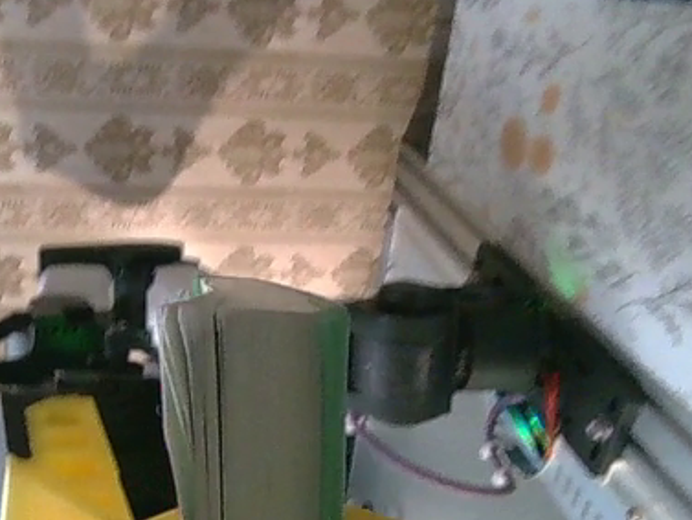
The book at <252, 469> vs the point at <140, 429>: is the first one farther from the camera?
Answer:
Nope
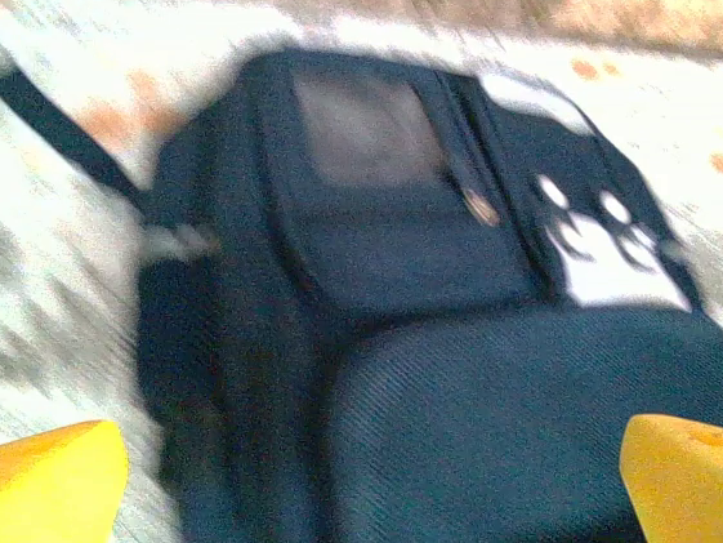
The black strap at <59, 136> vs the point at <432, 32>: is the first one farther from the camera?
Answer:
Nope
